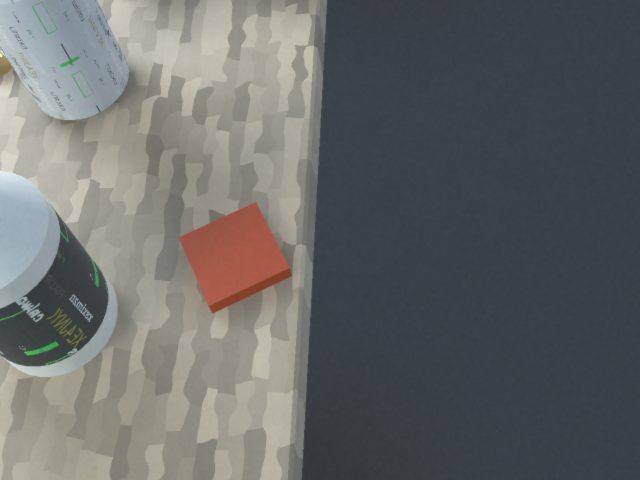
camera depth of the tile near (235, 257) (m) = 0.471
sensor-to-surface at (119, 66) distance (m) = 0.534
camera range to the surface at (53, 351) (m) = 0.439
